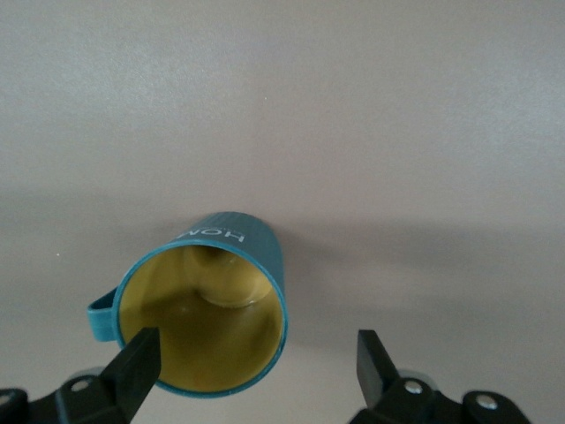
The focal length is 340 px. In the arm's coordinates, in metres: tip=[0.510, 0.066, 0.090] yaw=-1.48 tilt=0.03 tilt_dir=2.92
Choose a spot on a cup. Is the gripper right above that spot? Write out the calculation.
Cup: pixel (208, 287)
Going straight down, the gripper lands at: (269, 277)
Offset right in the image ≈ -0.045 m
Offset up in the image ≈ -0.007 m
Image right, in the arm's axes = (cos(yaw), sin(yaw)) = (cos(-1.48), sin(-1.48)) = (0.091, -0.996)
Image up, in the arm's axes = (-sin(yaw), cos(yaw)) = (0.996, 0.091)
Move = offset right × image right + offset up × image up = -0.045 × (0.091, -0.996) + (-0.007) × (0.996, 0.091) = (-0.011, 0.044) m
New position = tip + move = (0.510, 0.066) + (-0.011, 0.044) = (0.499, 0.110) m
Distance to move = √((-0.011)² + 0.044²) = 0.045 m
Lined up (within 0.02 m)? 0.045 ≥ 0.02, so no
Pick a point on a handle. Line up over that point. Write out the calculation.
Handle: pixel (99, 311)
Going straight down, the gripper lands at: (269, 277)
Offset right in the image ≈ -0.082 m
Offset up in the image ≈ 0.011 m (measured in the arm's xy plane; from this camera angle, the point appears below the landing spot)
Image right, in the arm's axes = (cos(yaw), sin(yaw)) = (cos(-1.48), sin(-1.48)) = (0.091, -0.996)
Image up, in the arm's axes = (-sin(yaw), cos(yaw)) = (0.996, 0.091)
Move = offset right × image right + offset up × image up = -0.082 × (0.091, -0.996) + 0.011 × (0.996, 0.091) = (0.003, 0.083) m
New position = tip + move = (0.510, 0.066) + (0.003, 0.083) = (0.513, 0.149) m
Distance to move = √(0.003² + 0.083²) = 0.083 m
Lined up to begin with (within 0.02 m)? 0.083 ≥ 0.02, so no
